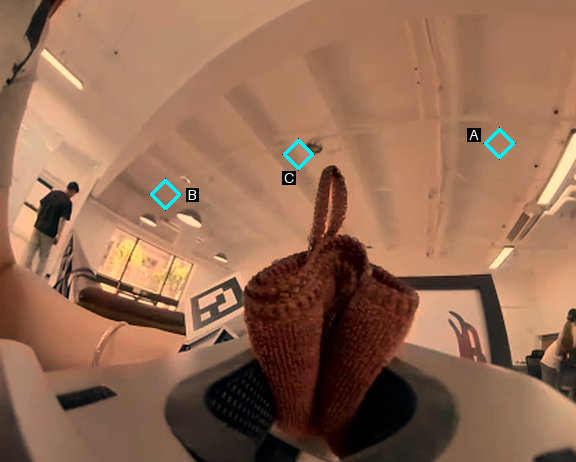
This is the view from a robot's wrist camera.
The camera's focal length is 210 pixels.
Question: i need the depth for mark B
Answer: Somewhere near 20.7 ft.

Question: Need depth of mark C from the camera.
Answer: Depth: 11.8 ft.

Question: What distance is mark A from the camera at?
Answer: Roughly 5.9 ft.

